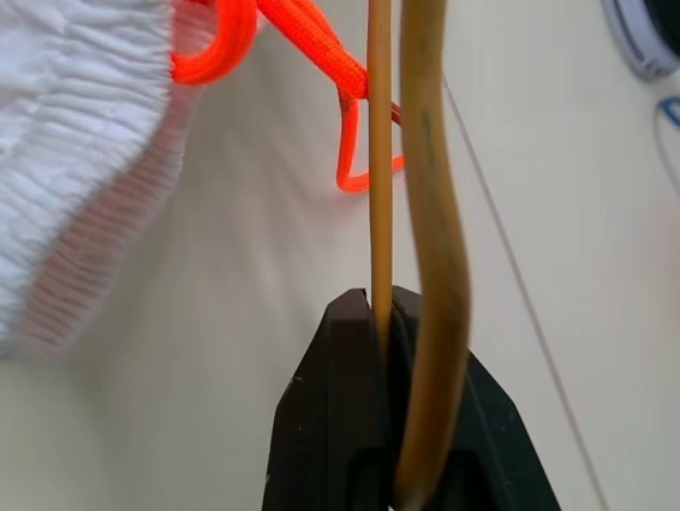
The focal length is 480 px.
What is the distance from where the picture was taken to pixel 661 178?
1.145ft

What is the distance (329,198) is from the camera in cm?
18.5

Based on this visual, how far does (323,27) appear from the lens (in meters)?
0.09

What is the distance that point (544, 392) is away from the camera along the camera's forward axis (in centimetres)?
22.7

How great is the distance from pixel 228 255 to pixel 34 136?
7.9 cm

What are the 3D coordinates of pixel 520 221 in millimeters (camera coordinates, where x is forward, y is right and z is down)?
(246, 93, -17)

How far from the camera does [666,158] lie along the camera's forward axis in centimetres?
36.0

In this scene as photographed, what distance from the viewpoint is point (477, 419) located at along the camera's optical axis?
6.3 cm

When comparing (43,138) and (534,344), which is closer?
(43,138)

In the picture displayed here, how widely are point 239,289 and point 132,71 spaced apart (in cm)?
8.7

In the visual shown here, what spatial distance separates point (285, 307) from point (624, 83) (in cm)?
33.2

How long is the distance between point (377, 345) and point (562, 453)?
7.87 inches

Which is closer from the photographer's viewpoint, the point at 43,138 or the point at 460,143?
the point at 43,138

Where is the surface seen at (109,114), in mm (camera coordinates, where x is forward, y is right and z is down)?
(80, -40, -24)

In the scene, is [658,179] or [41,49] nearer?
[41,49]

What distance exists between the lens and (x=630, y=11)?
35.2cm

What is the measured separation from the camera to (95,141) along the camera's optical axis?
8.0 cm
